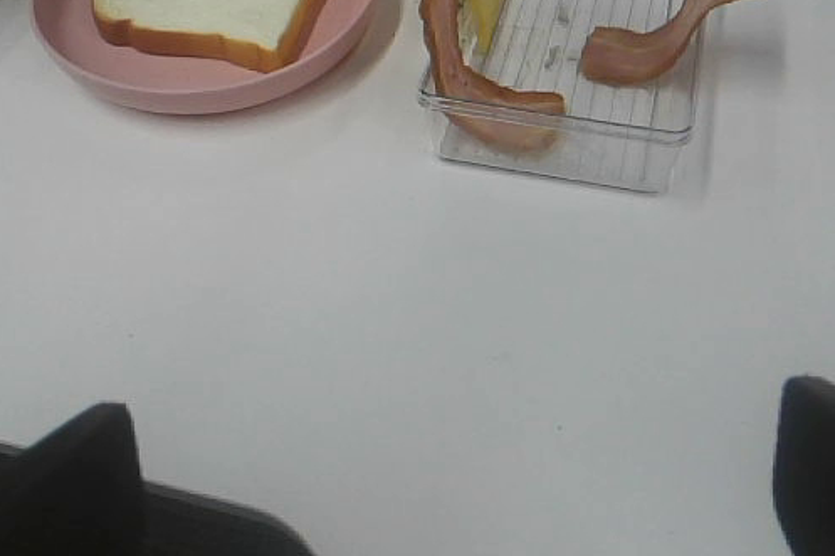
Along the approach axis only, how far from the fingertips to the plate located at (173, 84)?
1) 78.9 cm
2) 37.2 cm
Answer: 2)
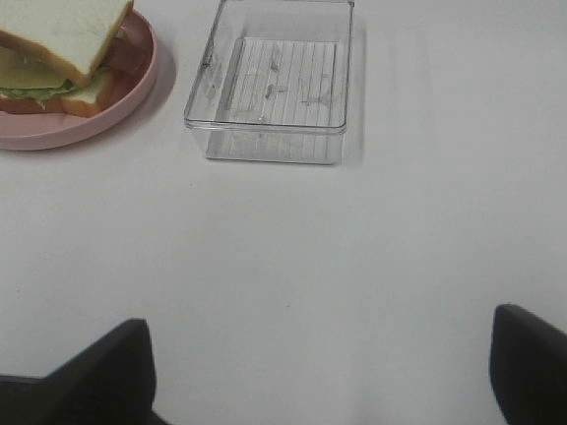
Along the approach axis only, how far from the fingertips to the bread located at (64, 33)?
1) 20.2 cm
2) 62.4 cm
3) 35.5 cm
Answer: 3)
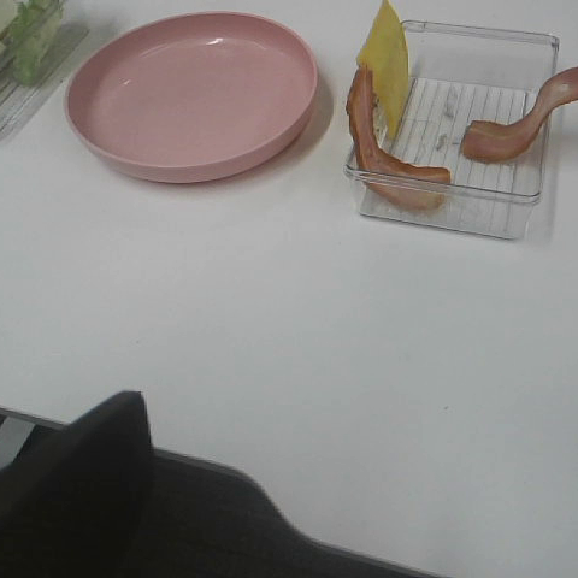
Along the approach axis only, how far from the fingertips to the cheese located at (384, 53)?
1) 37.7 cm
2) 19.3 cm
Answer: 1)
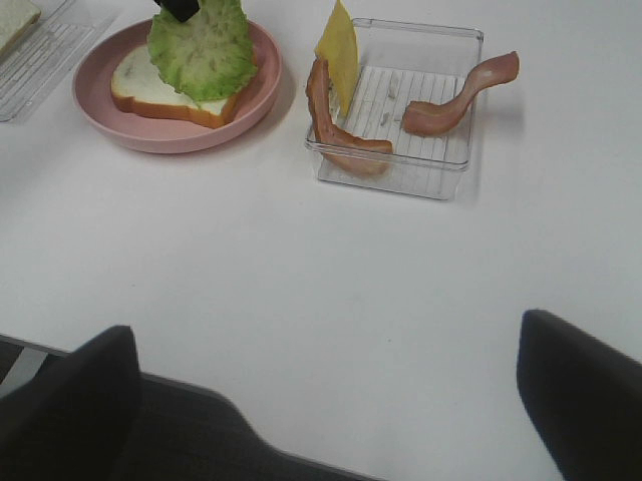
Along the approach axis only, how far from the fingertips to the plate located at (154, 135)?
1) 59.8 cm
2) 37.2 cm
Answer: 2)
